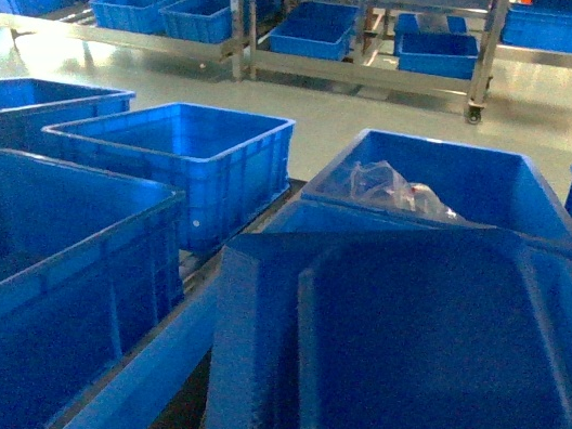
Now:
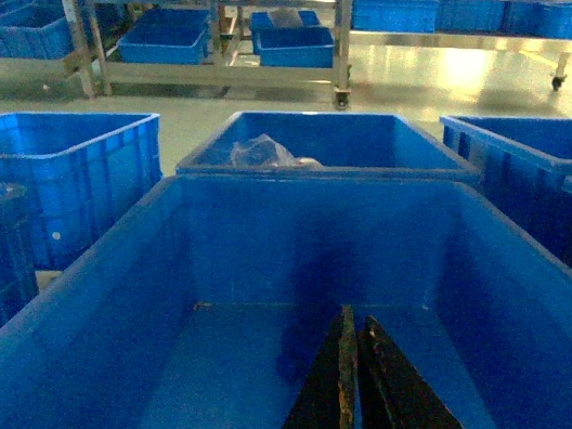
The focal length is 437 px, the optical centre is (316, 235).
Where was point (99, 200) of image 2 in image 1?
[233, 198]
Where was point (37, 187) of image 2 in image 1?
[189, 183]
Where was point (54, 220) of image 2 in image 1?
[197, 211]
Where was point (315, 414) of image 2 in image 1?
on the gripper
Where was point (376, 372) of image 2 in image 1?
on the gripper
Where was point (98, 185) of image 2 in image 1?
[234, 185]
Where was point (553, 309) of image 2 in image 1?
out of view
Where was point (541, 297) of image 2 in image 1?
out of view
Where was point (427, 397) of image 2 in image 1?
on the gripper
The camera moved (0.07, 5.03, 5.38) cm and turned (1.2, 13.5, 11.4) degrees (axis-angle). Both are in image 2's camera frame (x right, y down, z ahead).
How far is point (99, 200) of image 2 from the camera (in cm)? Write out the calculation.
Same point in image 1: (233, 198)
Lens distortion: small
Without the rotation = (233, 198) rotated by (-1.2, -13.5, -11.4) degrees = (115, 234)
Shift in y = 234 − 200 = 34 px
Pixels from centre = 234 − 235 = -1 px
Depth = (focal length × move down − pixels from centre × move ahead) / shift = (437 × 5.03 − (-1) × 5.38) / 34 = (2198.11 − (-5.38)) / 34 = 2203.49 / 34 = 64.8 cm
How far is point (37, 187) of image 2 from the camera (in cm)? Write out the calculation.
Same point in image 1: (189, 183)
Lens distortion: small
Without the rotation = (189, 183) rotated by (-1.2, -13.5, -11.4) degrees = (60, 227)
Shift in y = 227 − 187 = 40 px
Pixels from centre = 227 − 235 = -8 px
Depth = (focal length × move down − pixels from centre × move ahead) / shift = (437 × 5.03 − (-8) × 5.38) / 40 = (2198.11 − (-43.04)) / 40 = 2241.15 / 40 = 56.0 cm
